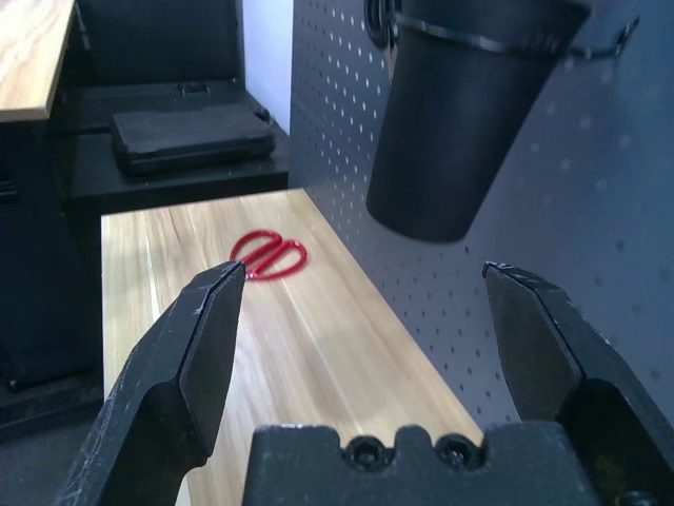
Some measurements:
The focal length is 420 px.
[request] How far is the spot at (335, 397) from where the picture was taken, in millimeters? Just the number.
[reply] 363
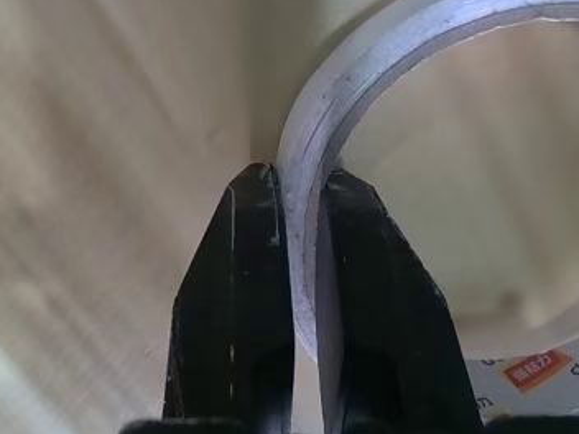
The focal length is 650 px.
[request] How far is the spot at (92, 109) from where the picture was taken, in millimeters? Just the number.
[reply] 116
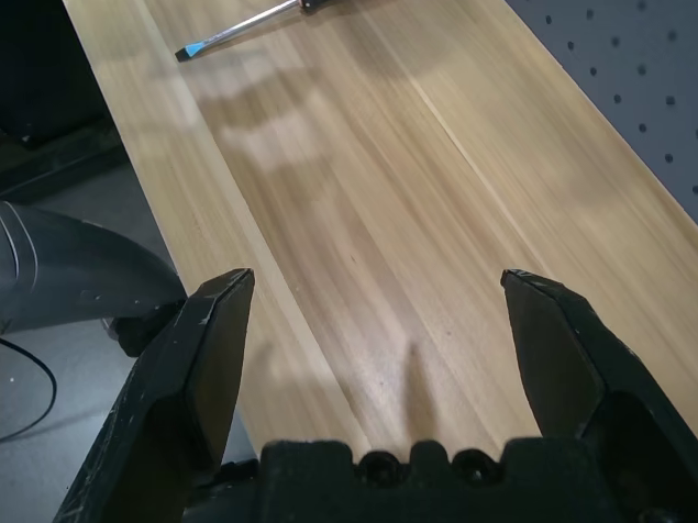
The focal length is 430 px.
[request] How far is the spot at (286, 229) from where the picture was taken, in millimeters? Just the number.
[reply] 255
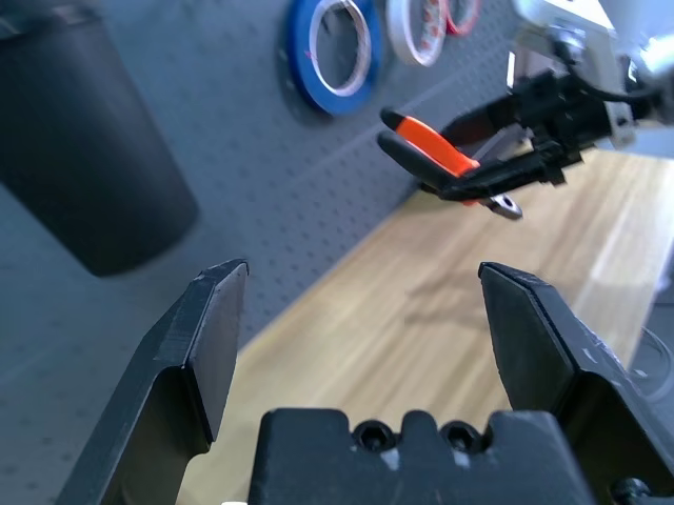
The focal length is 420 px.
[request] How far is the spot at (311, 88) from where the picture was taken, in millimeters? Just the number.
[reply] 356
